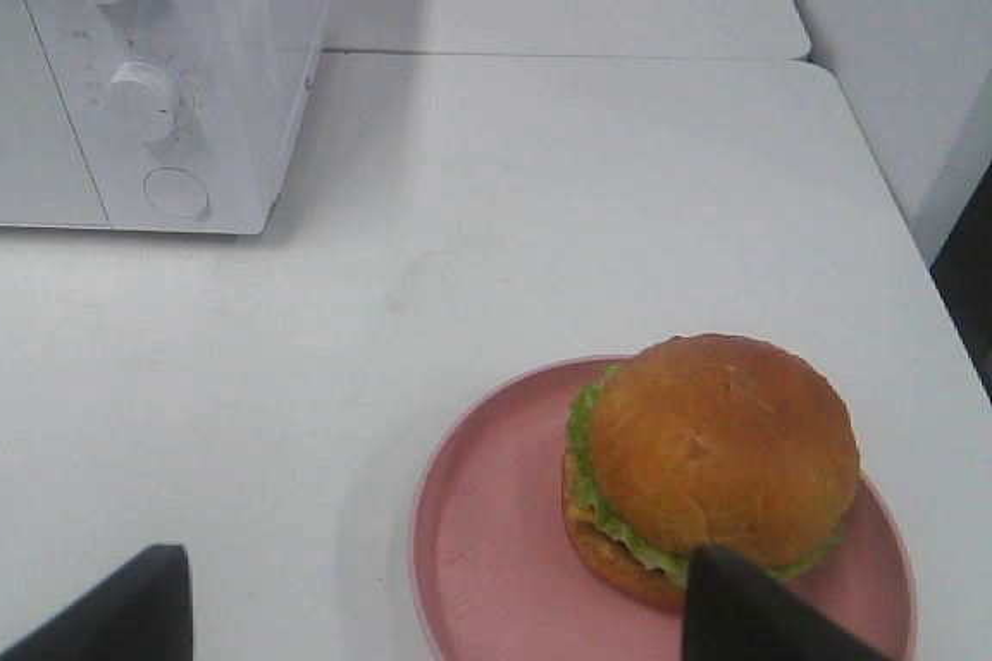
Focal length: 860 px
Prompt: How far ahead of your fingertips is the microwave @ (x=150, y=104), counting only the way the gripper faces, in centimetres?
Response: around 35.9 cm

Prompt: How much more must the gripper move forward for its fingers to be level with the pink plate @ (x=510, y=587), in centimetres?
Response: around 22.2 cm

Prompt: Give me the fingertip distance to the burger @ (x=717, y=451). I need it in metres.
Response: around 0.224 m

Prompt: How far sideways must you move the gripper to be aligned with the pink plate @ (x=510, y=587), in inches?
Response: right by 1.4 in

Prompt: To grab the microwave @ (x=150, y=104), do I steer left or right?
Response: left

